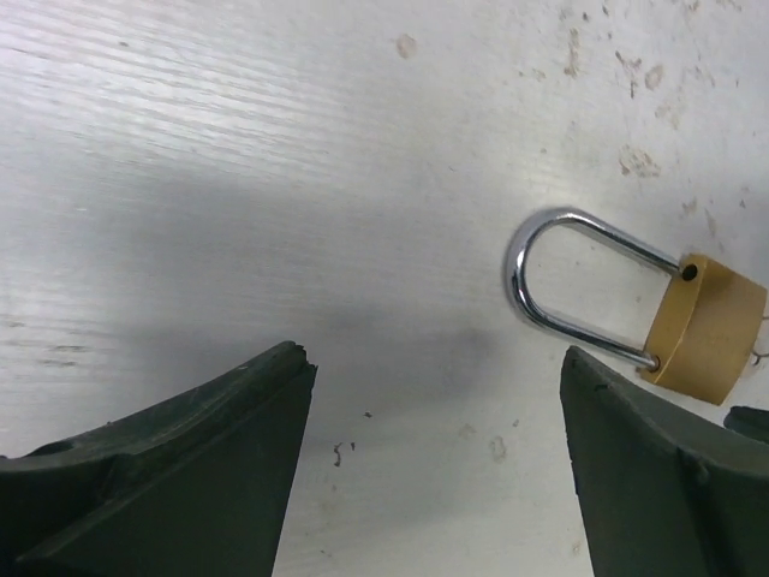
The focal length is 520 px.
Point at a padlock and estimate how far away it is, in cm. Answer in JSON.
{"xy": [690, 360], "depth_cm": 21.3}
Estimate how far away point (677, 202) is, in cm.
21.4
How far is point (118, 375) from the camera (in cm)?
14.1
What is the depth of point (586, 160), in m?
0.191
